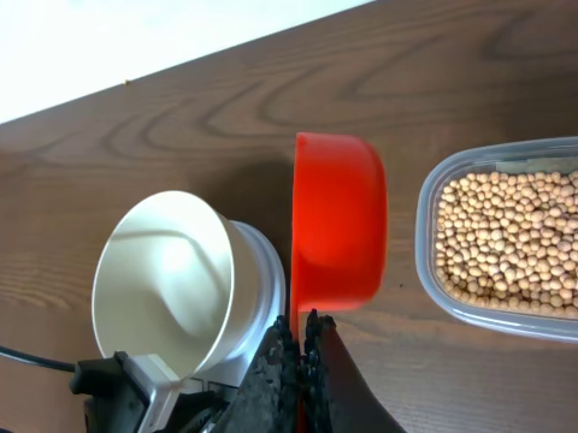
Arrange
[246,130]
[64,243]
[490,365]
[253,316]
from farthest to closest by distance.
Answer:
[64,243], [246,130], [253,316], [490,365]

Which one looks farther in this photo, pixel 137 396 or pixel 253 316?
pixel 253 316

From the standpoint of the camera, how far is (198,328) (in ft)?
1.252

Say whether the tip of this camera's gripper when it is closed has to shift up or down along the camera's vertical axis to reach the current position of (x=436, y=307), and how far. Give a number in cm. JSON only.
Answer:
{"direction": "down", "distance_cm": 3.9}

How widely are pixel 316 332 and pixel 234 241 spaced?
9.39 inches

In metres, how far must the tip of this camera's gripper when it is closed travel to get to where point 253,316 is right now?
0.256

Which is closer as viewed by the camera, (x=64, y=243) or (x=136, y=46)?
(x=136, y=46)

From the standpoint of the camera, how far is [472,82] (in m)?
0.344

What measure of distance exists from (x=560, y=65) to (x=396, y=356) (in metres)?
0.272

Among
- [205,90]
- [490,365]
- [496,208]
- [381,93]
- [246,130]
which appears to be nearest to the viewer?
[496,208]

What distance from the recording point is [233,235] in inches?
12.63

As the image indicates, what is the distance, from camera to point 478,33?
1.153 feet

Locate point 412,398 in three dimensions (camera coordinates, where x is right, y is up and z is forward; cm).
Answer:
(9.8, -14.5, 31.0)

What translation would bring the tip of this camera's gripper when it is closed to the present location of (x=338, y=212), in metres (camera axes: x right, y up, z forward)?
(0.012, 0.035, 0.002)

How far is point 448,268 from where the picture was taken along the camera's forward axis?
0.266 metres

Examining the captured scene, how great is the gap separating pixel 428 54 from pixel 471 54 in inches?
1.53

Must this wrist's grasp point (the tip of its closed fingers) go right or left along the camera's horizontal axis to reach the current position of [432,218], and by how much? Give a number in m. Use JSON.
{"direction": "right", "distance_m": 0.099}

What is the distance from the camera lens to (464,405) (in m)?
0.291

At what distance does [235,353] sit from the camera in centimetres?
36.2

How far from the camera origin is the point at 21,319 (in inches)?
23.58

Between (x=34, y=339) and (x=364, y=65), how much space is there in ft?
1.926

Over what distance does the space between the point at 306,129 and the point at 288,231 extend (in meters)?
0.112

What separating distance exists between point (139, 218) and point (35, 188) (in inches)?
16.52

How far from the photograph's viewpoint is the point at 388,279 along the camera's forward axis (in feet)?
1.116

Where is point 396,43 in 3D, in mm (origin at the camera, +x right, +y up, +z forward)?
(108, 174, 390)

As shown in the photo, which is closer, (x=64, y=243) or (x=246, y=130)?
(x=246, y=130)

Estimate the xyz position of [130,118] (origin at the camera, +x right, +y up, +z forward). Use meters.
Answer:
(-0.235, 0.146, 0.580)
